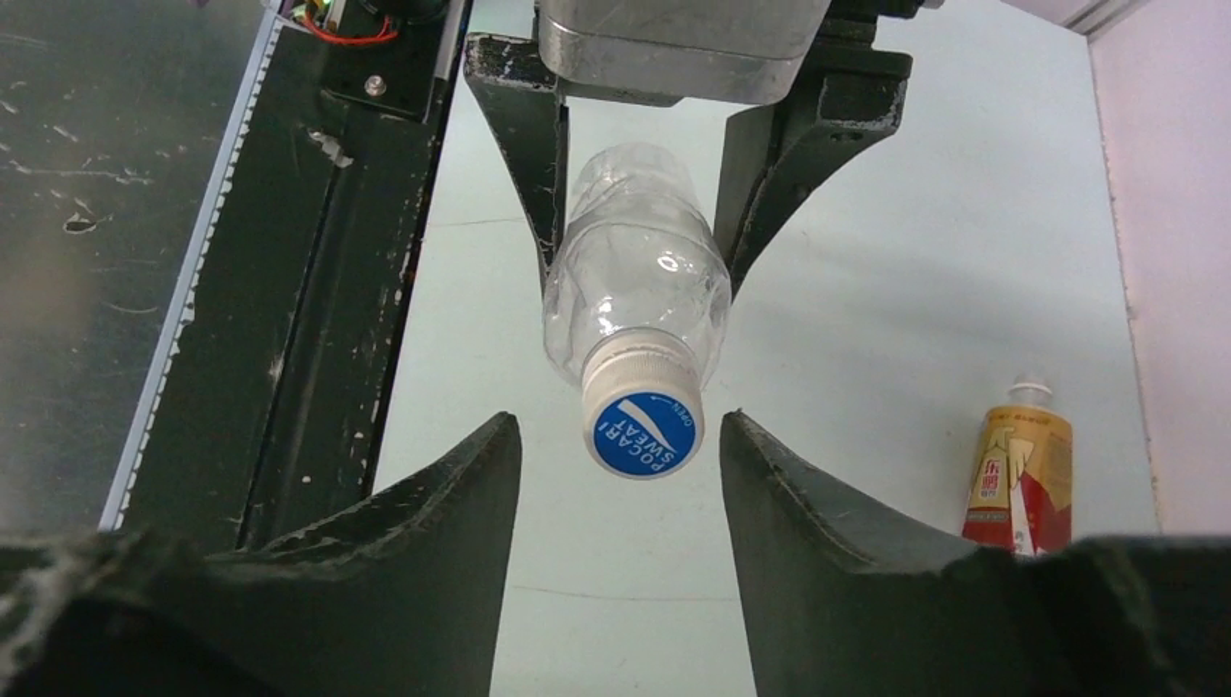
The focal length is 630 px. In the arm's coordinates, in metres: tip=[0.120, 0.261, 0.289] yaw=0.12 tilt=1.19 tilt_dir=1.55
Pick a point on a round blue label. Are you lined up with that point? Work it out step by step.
Round blue label: at (648, 424)
Going straight down, the gripper lands at: (617, 424)
Gap right in the picture ≈ 0.006 m
Gap up in the picture ≈ -0.001 m
Picture right, in the arm's axes = (cos(yaw), sin(yaw)) = (cos(0.12), sin(0.12)) = (0.993, 0.120)
Picture up, in the arm's axes = (-sin(yaw), cos(yaw)) = (-0.120, 0.993)
Move = gap right × picture right + gap up × picture up = 0.006 × (0.993, 0.120) + (-0.001) × (-0.120, 0.993) = (0.006, 0.000) m
New position = tip + move = (0.120, 0.261) + (0.006, 0.000) = (0.126, 0.261) m
Length of the move = √(0.006² + 0.000²) = 0.006 m
Lined up (within 0.02 m)? 0.006 < 0.02, so yes
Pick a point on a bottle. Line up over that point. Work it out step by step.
Bottle: at (1019, 508)
Going straight down, the gripper lands at: (617, 424)
Gap right in the picture ≈ 0.387 m
Gap up in the picture ≈ -0.013 m
Picture right, in the arm's axes = (cos(yaw), sin(yaw)) = (cos(0.12), sin(0.12)) = (0.993, 0.120)
Picture up, in the arm's axes = (-sin(yaw), cos(yaw)) = (-0.120, 0.993)
Move = gap right × picture right + gap up × picture up = 0.387 × (0.993, 0.120) + (-0.013) × (-0.120, 0.993) = (0.386, 0.034) m
New position = tip + move = (0.120, 0.261) + (0.386, 0.034) = (0.506, 0.295) m
Length of the move = √(0.386² + 0.034²) = 0.387 m
Lined up before the move (within 0.02 m)? 0.387 ≥ 0.02, so no
